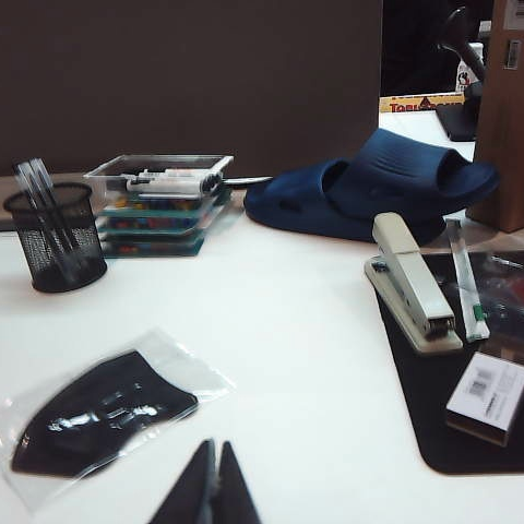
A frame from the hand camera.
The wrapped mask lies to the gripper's left.
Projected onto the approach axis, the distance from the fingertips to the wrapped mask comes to 19.5 centimetres.
